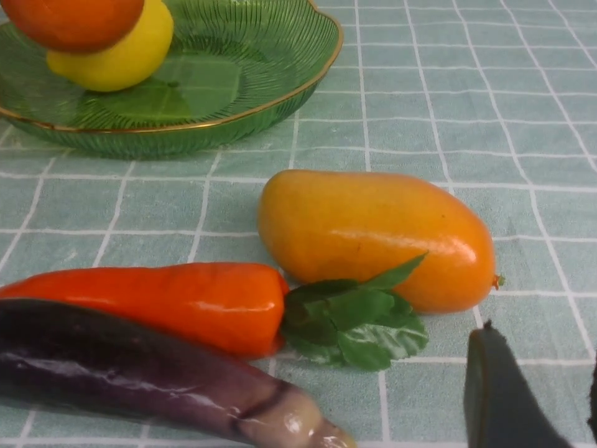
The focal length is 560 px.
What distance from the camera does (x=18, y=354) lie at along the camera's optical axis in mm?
215

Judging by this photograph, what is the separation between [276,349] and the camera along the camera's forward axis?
0.798ft

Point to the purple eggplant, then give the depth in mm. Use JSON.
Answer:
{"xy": [107, 367], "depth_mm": 213}

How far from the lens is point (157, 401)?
0.210 meters

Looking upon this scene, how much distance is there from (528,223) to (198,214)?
19.1 cm

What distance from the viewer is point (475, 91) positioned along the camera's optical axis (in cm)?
43.3

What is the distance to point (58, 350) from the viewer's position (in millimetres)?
215

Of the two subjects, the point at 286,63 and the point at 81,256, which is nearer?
the point at 81,256

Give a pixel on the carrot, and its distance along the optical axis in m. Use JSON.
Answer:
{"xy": [158, 299], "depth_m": 0.241}

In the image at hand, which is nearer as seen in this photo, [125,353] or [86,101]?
[125,353]

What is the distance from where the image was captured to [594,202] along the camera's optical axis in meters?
0.336

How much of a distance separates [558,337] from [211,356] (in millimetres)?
164

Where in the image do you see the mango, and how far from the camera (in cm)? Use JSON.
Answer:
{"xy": [375, 236], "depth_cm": 24.6}

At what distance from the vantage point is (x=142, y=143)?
344 millimetres

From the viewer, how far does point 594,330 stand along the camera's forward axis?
0.267m

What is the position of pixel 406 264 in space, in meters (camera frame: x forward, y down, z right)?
(0.240, 0.018, 0.046)

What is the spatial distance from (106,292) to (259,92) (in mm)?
228

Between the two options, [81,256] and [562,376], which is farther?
[81,256]

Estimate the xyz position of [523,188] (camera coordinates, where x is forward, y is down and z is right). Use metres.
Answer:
(0.346, -0.022, 0.140)

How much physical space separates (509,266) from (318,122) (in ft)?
0.560
